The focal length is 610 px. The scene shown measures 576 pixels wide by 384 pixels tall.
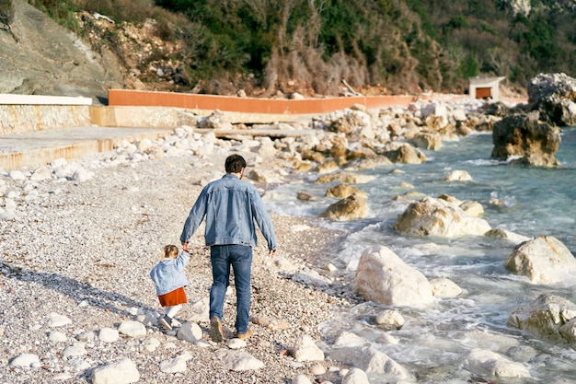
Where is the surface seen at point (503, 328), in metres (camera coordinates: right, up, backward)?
(2.06, -1.30, -5.85)

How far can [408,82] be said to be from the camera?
152ft

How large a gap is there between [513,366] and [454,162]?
1502 cm

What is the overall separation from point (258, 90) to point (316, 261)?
2559cm

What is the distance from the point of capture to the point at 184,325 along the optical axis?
197 inches

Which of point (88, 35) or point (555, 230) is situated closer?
point (555, 230)

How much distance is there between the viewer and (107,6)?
33.6m

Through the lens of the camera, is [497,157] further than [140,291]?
Yes

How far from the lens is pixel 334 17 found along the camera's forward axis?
43.8m

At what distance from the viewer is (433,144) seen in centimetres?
2269

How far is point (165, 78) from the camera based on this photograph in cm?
3184

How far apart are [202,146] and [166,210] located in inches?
334

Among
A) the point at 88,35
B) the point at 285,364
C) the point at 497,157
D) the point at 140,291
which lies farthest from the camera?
the point at 88,35

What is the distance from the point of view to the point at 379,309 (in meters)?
6.30

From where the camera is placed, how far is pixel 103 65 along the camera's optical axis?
1123 inches

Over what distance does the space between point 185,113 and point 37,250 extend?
58.1 feet

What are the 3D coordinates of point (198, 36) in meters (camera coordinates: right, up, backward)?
(-4.92, 8.53, -33.62)

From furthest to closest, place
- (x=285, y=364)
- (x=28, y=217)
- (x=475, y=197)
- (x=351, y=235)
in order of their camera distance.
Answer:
(x=475, y=197) > (x=351, y=235) > (x=28, y=217) > (x=285, y=364)

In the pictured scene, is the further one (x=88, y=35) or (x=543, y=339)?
(x=88, y=35)

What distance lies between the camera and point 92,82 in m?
26.4

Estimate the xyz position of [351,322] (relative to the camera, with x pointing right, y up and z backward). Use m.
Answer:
(0.62, -1.26, -5.92)

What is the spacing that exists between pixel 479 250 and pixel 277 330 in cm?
435

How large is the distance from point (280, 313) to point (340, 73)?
34.4 metres
